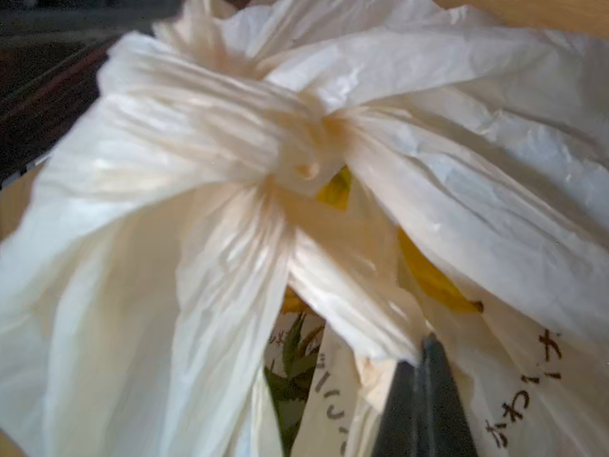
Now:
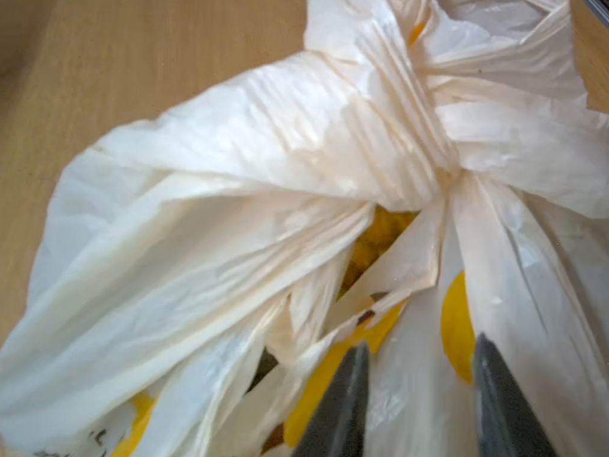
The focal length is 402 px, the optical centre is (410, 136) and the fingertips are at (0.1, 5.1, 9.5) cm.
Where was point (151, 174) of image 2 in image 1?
[36, 315]
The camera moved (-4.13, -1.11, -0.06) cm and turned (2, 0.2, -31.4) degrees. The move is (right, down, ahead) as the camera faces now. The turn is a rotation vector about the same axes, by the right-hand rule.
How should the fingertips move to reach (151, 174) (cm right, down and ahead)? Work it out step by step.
In image 1: (36, 315)
Lens distortion: small
Without the rotation = (36, 315) rotated by (-2, -0.2, 31.4) degrees = (-12, 107)
Parallax in x = -12 - 151 = -163 px
Pixels from centre = -12 - 410 = -422 px
Depth = (focal length * move right - pixels from centre * move ahead) / parallax = (402 * (-4.13) - (-422) * (-0.06)) / (-163) = (-1660.26 - 25.32) / (-163) = -1685.58 / (-163) = 10.3 cm
Right of the camera = (x - centre x) * depth / focal length = (151 - 410) * 10.3 / 402 = -6.6 cm
Down from the camera = (y - centre y) * depth / focal length = (174 - 136) * 10.3 / 402 = 1.0 cm
Offset = (right, down, depth) - fingertips = (-6.6, 1.0, 10.3) - (0.1, 5.1, 9.5) = (-6.7, -4.1, 0.8) cm
Between the fingers? no
